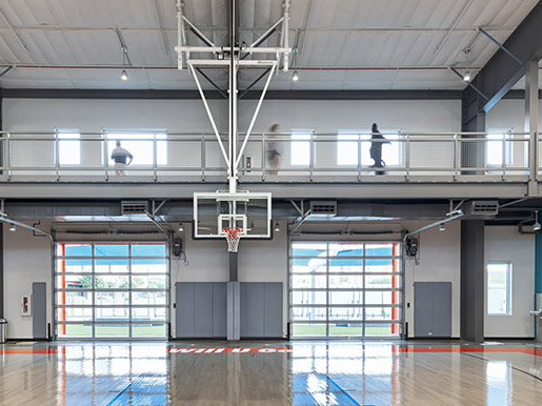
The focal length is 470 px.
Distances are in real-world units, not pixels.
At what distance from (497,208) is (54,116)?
43.1 ft

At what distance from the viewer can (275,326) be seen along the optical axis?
1517 centimetres

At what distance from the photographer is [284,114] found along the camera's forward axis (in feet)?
49.8

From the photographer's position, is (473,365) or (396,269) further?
(396,269)

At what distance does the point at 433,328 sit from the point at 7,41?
15020mm

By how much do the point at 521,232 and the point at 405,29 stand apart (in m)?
7.91

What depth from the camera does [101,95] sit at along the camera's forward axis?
48.0 ft

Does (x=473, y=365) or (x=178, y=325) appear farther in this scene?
(x=178, y=325)

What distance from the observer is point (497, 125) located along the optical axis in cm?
1553

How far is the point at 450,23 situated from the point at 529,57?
6.47 feet

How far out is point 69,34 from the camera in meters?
11.7

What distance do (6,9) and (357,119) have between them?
33.3 ft

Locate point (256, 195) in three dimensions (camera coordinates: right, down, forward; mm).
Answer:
(-335, -152, 9907)

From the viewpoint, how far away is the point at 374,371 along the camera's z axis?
9.83m

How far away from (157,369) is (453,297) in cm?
1024

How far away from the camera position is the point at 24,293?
14.6 m

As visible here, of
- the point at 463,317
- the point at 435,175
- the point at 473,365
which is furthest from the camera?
the point at 463,317

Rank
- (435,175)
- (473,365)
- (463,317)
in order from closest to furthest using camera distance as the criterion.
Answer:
1. (473,365)
2. (435,175)
3. (463,317)

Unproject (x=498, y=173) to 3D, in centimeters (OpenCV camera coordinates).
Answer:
(578, -74, 1264)

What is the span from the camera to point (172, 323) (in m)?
15.0

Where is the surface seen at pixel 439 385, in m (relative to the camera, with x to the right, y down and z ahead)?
(2.99, 3.29, 8.62)

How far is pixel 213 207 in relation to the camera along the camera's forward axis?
1122cm

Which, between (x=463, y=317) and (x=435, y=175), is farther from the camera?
(x=463, y=317)
